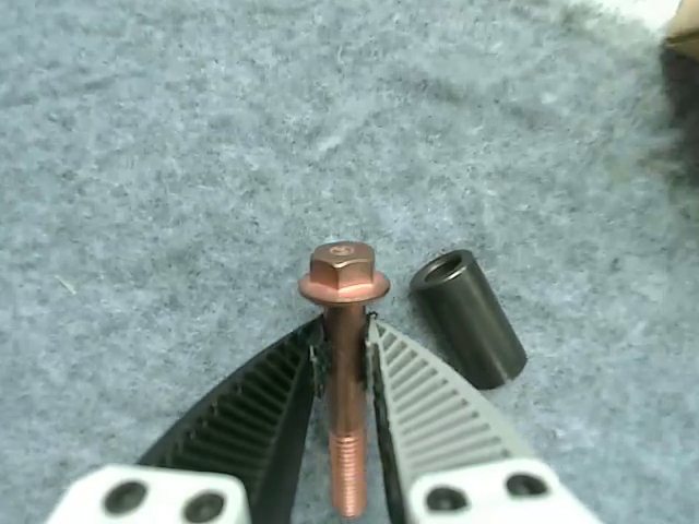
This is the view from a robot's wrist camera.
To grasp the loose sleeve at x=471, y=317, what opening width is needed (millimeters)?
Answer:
18
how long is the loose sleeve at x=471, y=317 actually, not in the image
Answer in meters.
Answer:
0.037
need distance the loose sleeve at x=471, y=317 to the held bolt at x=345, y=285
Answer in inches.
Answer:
1.4
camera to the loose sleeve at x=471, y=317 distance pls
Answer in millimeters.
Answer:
124
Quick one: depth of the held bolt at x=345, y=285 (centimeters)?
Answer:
11.2
